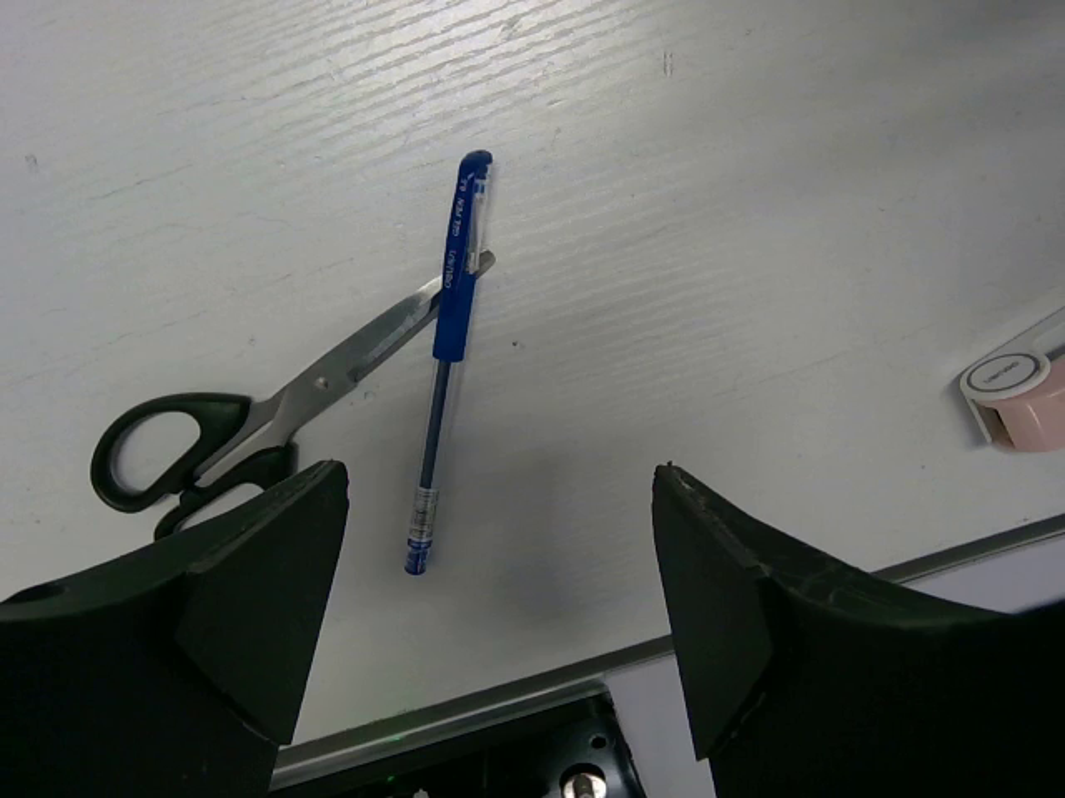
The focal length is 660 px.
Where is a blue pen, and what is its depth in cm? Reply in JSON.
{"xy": [468, 206], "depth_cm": 20.1}
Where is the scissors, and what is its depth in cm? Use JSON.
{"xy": [227, 458], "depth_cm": 22.7}
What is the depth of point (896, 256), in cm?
21.9
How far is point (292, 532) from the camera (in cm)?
11.6
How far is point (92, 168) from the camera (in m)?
0.200
